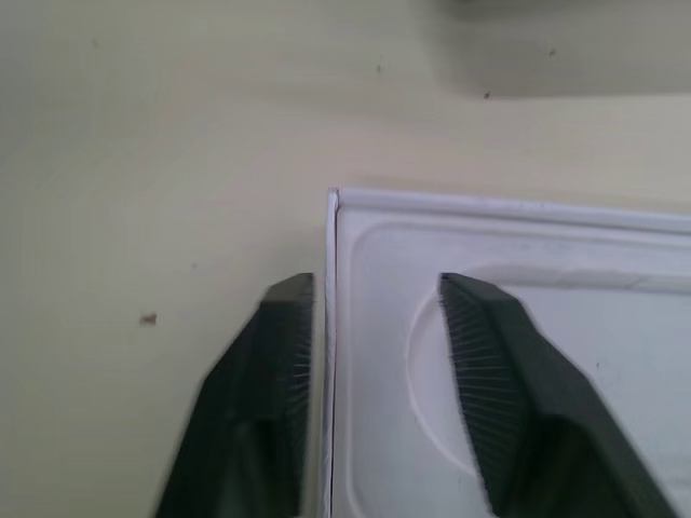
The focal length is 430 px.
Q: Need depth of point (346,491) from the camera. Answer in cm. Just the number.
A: 9.8
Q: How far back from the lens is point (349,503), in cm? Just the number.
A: 9.7
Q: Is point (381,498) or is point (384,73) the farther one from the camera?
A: point (384,73)
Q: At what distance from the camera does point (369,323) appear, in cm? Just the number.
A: 10.7
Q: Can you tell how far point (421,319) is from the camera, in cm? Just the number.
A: 11.0
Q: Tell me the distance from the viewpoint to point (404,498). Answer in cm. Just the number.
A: 9.7
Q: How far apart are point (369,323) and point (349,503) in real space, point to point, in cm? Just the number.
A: 4.2
